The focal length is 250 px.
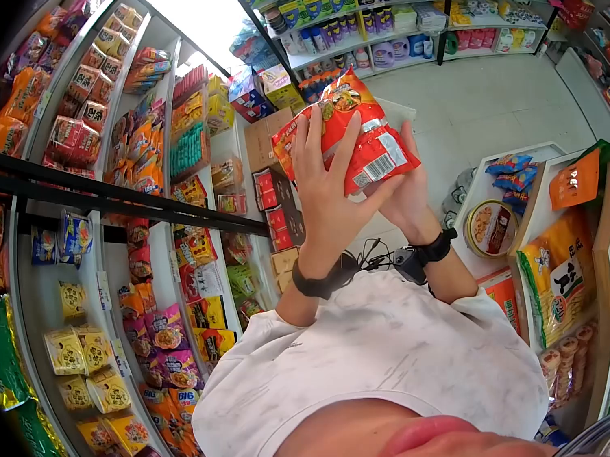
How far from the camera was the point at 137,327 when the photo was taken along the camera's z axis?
0.708 meters

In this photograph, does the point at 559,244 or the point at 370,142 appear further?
the point at 559,244

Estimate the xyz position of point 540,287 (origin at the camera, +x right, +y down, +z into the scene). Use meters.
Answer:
(0.662, 0.171, 0.457)

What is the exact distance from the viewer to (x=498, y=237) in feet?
2.694

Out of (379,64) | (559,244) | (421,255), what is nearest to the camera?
(421,255)

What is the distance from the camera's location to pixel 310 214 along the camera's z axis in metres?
0.308

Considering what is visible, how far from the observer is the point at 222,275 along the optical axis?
1.047 metres

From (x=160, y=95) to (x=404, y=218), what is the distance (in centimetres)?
123.8

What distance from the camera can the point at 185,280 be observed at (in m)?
1.027

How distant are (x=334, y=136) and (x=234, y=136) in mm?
1355

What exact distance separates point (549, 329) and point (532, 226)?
34.0cm

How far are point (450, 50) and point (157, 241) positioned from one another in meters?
2.313

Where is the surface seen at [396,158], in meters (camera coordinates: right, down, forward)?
(0.103, -0.081, 0.263)

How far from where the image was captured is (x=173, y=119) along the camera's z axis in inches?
47.54

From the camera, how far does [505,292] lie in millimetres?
695

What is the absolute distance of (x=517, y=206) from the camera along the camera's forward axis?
2.741 feet

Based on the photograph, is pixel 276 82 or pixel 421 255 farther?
pixel 276 82

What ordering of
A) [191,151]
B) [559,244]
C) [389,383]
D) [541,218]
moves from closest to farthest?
[389,383] < [559,244] < [541,218] < [191,151]

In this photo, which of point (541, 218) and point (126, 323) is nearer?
point (541, 218)

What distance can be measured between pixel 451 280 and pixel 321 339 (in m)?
0.225

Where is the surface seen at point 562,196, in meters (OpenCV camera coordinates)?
(0.778, -0.107, 0.450)

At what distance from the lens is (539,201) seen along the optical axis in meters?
0.510

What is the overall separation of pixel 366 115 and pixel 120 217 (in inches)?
39.58
